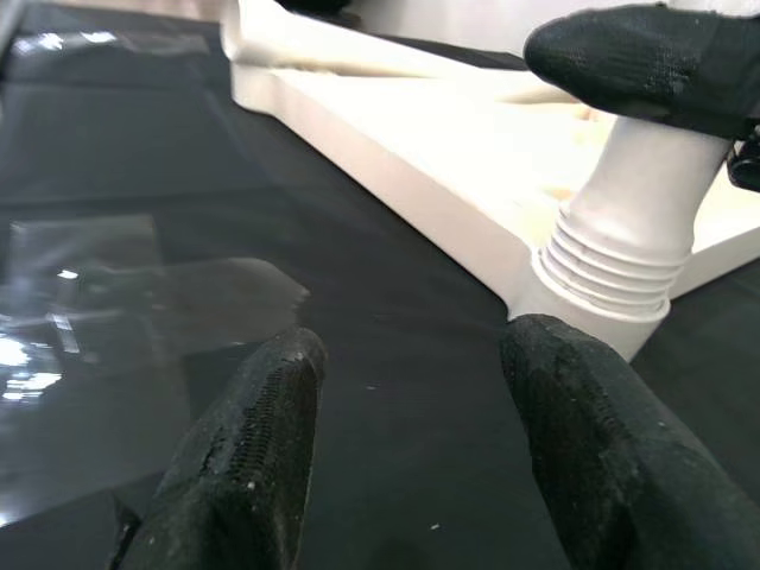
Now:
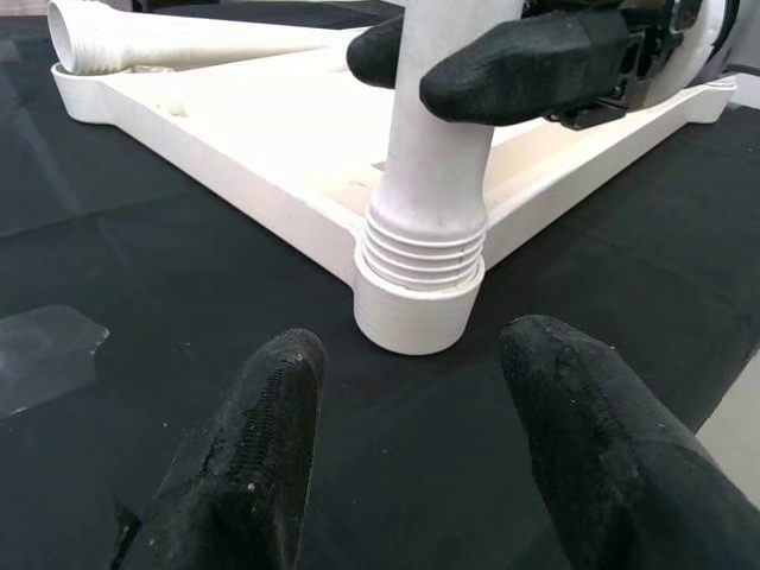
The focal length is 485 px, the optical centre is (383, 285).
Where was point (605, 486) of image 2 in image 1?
on the gripper
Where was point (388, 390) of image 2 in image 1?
hidden
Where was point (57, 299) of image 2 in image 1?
[256, 255]
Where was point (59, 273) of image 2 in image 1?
[255, 233]
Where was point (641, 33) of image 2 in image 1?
out of view
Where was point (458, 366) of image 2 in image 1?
hidden
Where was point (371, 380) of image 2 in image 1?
hidden
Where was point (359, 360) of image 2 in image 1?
hidden
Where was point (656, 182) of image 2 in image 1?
out of view
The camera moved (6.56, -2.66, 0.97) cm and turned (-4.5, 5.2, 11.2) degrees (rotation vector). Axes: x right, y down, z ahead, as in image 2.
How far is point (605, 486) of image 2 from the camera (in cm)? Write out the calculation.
Match in image 1: it moves with the camera, so can't triangulate
Estimated depth ≈ 6.3 cm
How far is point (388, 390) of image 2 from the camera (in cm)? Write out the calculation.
Match in image 1: hidden, so can't triangulate
Estimated depth ≈ 20.5 cm
